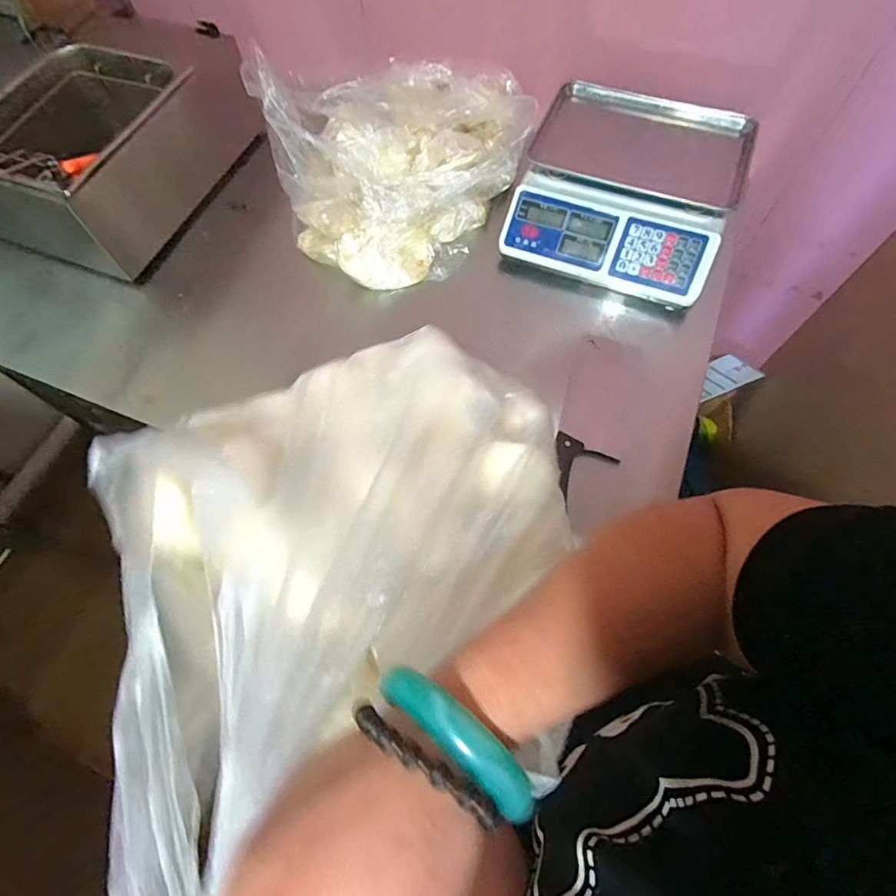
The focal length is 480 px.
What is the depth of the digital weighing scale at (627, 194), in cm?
74.4
